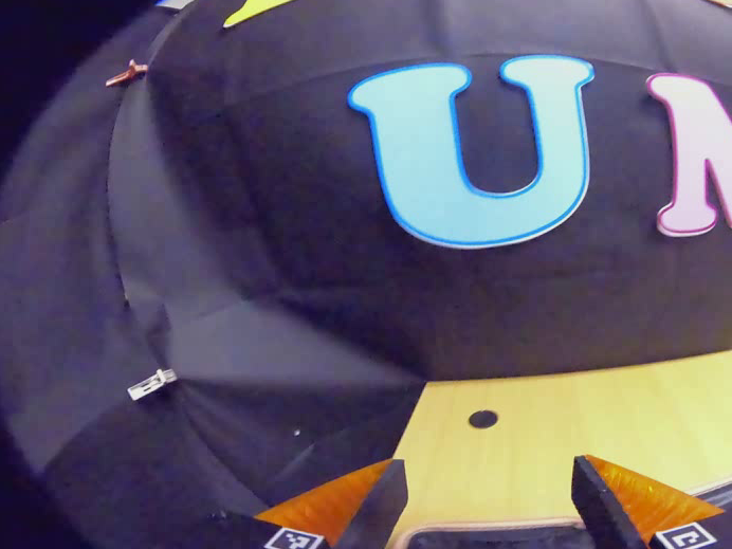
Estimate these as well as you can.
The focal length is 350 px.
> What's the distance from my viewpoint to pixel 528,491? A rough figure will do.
It's about 0.32 metres away.
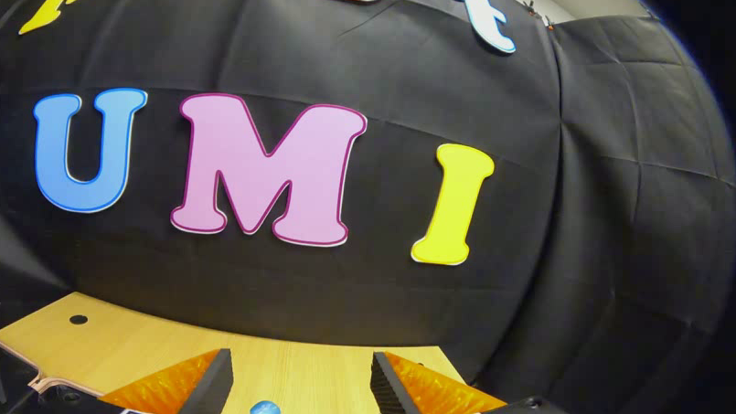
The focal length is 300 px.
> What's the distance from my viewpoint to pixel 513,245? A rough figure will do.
It's about 0.72 metres away.
